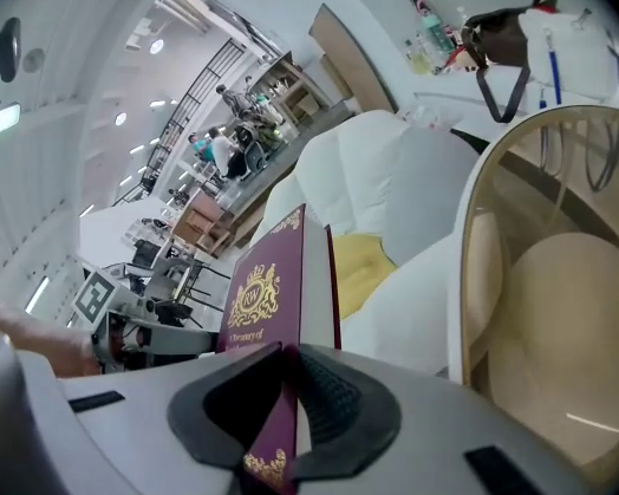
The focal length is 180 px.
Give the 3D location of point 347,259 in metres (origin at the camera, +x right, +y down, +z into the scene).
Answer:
(0.121, 0.036, 0.559)

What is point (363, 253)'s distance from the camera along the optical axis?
538 mm

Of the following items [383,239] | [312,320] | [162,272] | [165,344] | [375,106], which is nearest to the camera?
[312,320]

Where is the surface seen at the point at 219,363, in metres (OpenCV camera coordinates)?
(-0.043, 0.056, 0.070)

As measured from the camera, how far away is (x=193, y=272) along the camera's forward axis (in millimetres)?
1440

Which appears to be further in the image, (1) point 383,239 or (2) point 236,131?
(2) point 236,131

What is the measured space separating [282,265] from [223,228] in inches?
93.23

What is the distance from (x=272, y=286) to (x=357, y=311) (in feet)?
1.21

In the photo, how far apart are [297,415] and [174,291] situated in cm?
184.1

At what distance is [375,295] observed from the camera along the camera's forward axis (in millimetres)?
420

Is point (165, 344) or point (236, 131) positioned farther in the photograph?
point (236, 131)

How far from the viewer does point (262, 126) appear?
238.0 centimetres

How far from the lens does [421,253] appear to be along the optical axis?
347 mm

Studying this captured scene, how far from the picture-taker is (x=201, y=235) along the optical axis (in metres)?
2.14

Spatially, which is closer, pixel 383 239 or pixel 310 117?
pixel 383 239

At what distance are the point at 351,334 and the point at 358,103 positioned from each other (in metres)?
1.97

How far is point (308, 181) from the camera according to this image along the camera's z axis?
684 millimetres

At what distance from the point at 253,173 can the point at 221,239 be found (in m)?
1.17

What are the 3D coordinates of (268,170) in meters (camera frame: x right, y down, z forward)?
(-0.510, -0.993, 2.174)

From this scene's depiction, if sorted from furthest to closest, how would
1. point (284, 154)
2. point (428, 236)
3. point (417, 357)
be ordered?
point (284, 154) → point (428, 236) → point (417, 357)

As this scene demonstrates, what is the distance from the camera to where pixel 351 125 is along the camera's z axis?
0.51 m

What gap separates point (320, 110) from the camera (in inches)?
86.23

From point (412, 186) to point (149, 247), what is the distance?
484.3 cm
